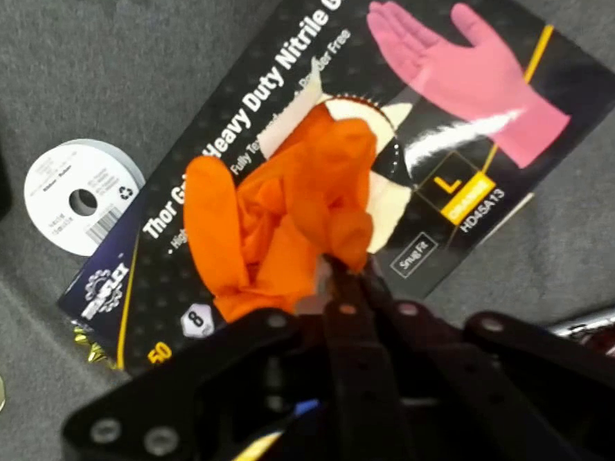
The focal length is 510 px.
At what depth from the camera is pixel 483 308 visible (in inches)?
15.61

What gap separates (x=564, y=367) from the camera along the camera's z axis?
0.109m

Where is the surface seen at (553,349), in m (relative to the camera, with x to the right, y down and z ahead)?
(0.053, 0.026, 0.116)

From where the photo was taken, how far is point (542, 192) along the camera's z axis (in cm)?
36.4

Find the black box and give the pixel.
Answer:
[427,223]

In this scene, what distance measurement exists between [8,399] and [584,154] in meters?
0.491

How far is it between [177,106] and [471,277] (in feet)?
0.802

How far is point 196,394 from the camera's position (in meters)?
0.093

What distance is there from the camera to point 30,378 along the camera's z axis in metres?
0.417

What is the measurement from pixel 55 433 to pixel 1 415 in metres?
0.049

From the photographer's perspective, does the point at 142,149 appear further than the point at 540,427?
Yes

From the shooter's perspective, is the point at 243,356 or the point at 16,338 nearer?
the point at 243,356

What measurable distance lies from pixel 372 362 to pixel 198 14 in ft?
0.931

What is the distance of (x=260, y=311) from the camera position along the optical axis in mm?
122

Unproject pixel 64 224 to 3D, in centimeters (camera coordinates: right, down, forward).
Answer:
(-17.5, -0.4, 35.1)

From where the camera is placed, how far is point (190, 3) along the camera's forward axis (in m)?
0.315

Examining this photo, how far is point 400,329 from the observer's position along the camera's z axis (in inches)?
4.77
